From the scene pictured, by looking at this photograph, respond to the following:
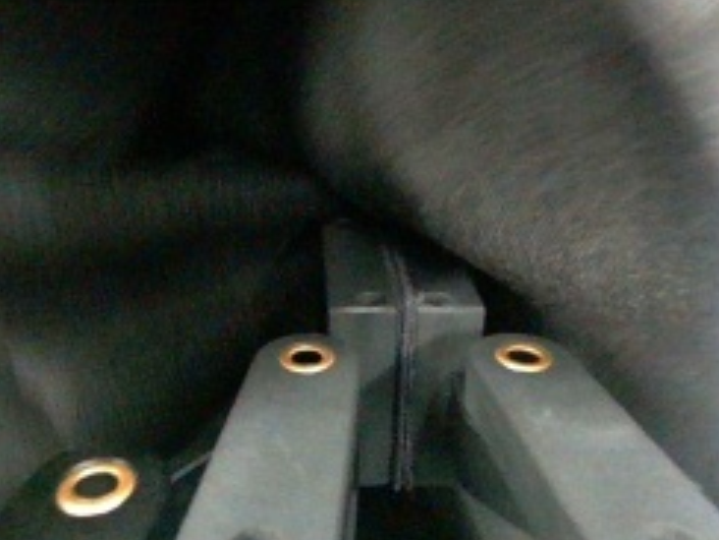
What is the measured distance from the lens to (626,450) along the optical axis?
71 mm

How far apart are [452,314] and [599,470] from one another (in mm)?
34

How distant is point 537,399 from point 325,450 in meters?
0.03

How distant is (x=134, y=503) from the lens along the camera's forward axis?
0.205ft

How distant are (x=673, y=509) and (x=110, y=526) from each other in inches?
2.11

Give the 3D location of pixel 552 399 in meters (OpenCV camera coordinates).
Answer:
(0.024, 0.016, 0.080)

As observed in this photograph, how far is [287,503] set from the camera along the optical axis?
0.198 feet

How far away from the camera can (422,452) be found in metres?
0.10

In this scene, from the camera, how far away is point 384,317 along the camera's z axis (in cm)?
9.6

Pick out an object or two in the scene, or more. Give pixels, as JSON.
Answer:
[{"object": "black garment", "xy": [596, 157]}]

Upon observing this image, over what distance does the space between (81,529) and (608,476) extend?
0.05 m

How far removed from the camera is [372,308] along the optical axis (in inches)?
3.78

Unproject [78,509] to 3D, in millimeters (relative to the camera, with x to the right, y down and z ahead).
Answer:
(-28, 23, 61)

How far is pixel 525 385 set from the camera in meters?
0.08

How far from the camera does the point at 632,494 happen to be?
63mm
